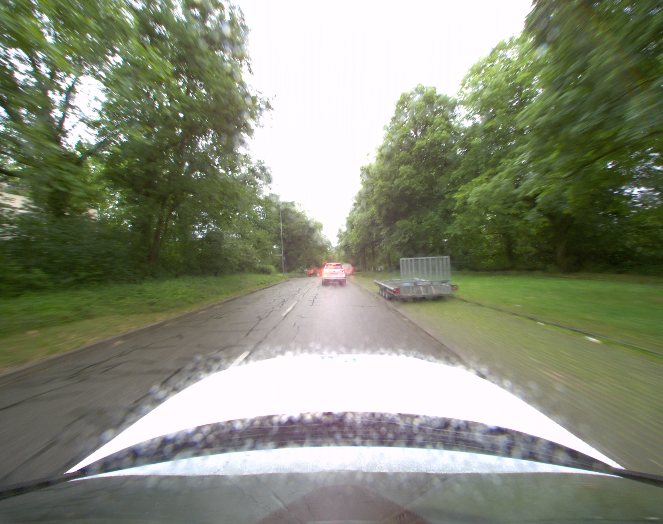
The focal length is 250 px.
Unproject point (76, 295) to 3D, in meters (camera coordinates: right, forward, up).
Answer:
(-8.27, 7.90, -1.09)

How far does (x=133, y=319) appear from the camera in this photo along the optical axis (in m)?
7.10

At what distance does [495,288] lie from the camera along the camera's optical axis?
33.7 feet

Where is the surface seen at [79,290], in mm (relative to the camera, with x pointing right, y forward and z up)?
(-9228, 8922, -1076)

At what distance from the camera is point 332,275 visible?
58.4 feet

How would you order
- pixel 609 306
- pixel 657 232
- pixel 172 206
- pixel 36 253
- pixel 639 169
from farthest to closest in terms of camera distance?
pixel 657 232, pixel 172 206, pixel 36 253, pixel 639 169, pixel 609 306

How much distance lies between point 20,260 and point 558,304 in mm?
15779

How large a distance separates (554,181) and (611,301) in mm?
3578

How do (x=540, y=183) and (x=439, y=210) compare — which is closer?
(x=540, y=183)

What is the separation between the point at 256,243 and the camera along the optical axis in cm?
2568

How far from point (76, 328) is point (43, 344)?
97cm

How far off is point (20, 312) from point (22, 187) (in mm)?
12259

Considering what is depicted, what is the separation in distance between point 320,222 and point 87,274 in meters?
43.5

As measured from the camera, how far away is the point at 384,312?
7720mm

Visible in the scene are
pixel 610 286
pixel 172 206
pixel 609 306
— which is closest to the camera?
pixel 609 306

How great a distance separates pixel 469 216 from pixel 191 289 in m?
16.0

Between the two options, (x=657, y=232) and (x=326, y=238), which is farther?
(x=326, y=238)

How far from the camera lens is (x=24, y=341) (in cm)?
487

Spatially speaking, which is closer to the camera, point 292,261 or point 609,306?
point 609,306

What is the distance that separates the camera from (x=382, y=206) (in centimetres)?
2033

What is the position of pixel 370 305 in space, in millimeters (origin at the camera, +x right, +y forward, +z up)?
(1235, 8923, -1600)

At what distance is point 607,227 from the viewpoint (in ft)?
52.3

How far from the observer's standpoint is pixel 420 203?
66.9ft
